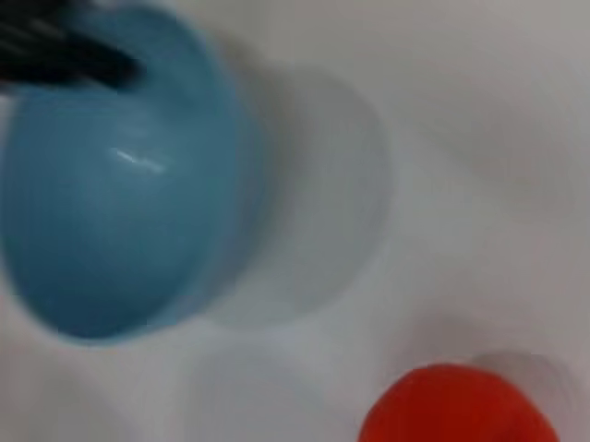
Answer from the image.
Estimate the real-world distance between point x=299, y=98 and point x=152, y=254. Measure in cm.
Taking depth into account, point x=299, y=98 and point x=152, y=254 are 11.3 cm apart.
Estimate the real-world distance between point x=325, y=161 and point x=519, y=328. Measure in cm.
Taking depth into account, point x=325, y=161 and point x=519, y=328 are 11.6 cm apart.
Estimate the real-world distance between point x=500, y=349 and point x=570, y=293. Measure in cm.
Taking depth into account, point x=500, y=349 and point x=570, y=293 are 3.5 cm apart.
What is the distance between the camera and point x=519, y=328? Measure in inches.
From where the picture was taken, point x=519, y=328 is about 9.0 in away.
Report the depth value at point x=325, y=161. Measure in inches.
Looking through the camera, point x=325, y=161 is about 10.9 in away.
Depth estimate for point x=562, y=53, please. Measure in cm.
The camera is separated from point x=562, y=53 by 24.4 cm.
